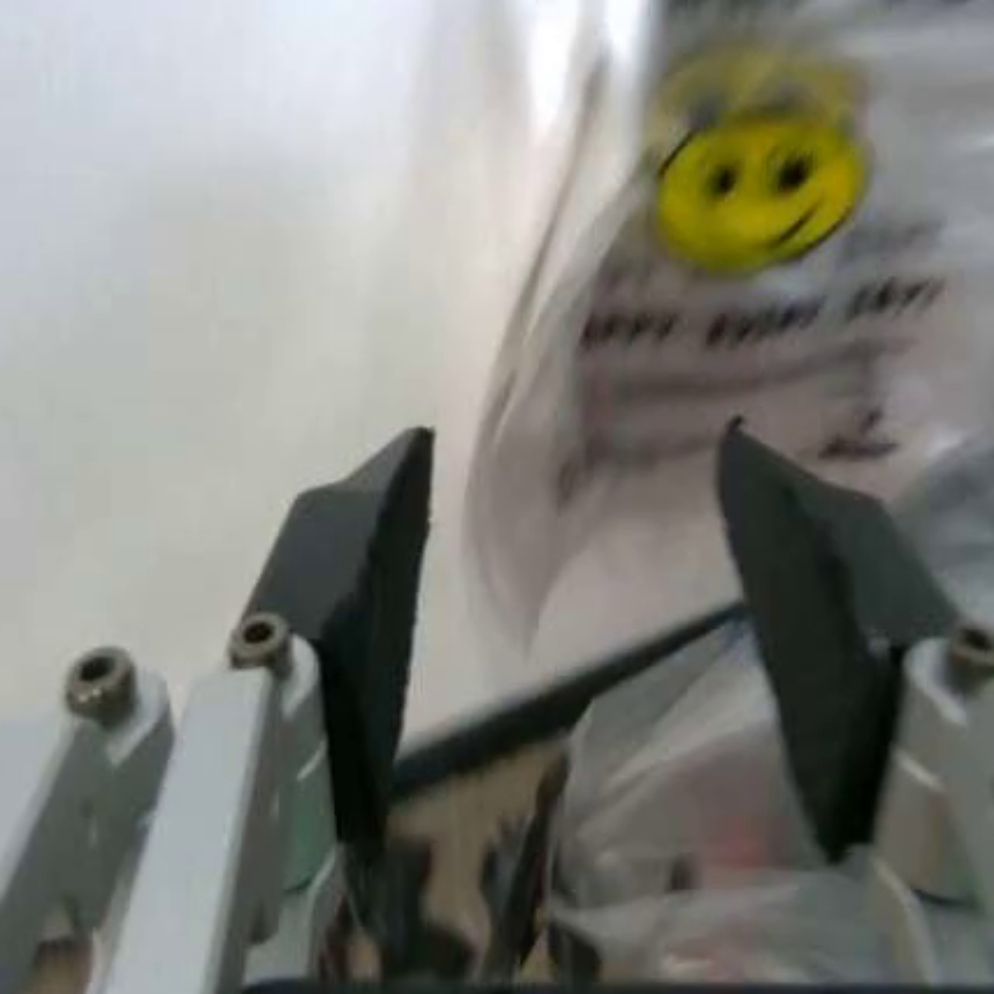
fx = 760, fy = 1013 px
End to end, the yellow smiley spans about 103 millimetres.
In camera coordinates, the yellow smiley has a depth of 367 millimetres.
